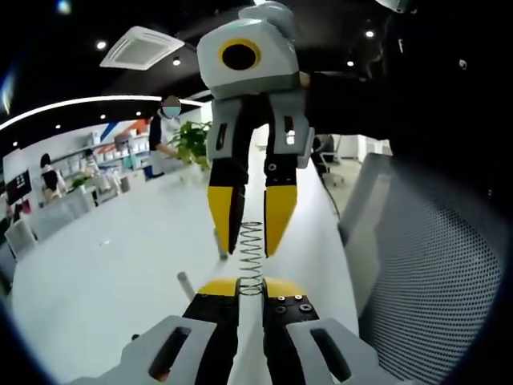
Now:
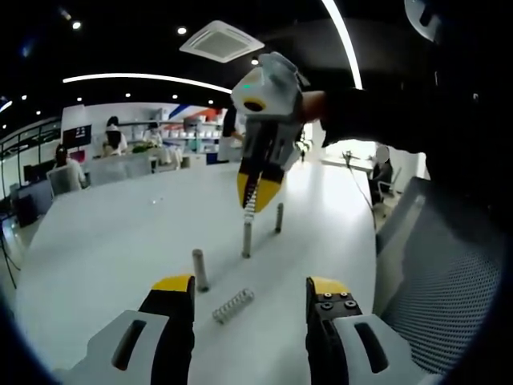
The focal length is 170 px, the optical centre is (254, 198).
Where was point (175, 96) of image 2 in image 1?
[103, 116]
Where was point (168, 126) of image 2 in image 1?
[101, 149]
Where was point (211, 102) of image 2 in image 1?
[139, 113]
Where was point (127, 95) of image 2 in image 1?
[57, 126]
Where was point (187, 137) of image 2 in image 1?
[122, 156]
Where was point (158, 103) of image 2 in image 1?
[88, 127]
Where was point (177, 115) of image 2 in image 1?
[108, 136]
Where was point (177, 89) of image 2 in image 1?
[104, 108]
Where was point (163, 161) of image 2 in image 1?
[103, 189]
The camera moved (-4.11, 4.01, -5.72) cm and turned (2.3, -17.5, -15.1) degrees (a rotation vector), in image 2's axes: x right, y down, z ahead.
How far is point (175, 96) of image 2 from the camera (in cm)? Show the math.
In image 1: (103, 116)
Lens distortion: too large to triangulate
Depth ≈ 388.4 cm
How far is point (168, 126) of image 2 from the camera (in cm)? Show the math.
In image 1: (101, 149)
Lens distortion: too large to triangulate
Depth ≈ 409.2 cm
